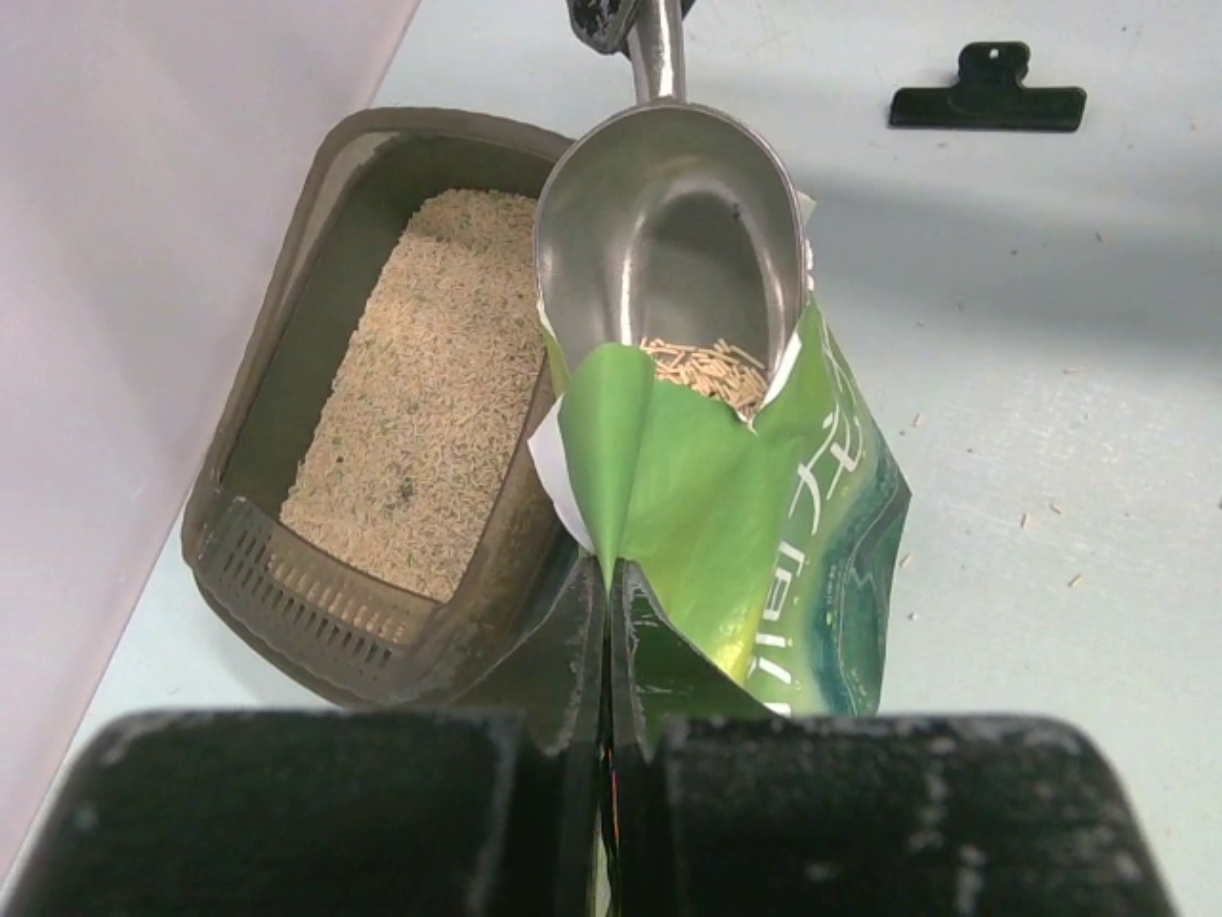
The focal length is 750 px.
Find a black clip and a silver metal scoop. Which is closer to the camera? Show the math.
Black clip: at (990, 100), depth ≈ 41.9 cm
Silver metal scoop: at (669, 224), depth ≈ 21.8 cm
Comparison: 21.8 < 41.9
Closer: silver metal scoop
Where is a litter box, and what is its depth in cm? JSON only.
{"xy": [367, 640], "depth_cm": 41.2}
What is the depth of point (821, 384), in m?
0.22
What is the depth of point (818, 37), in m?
0.48
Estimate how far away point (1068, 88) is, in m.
0.40
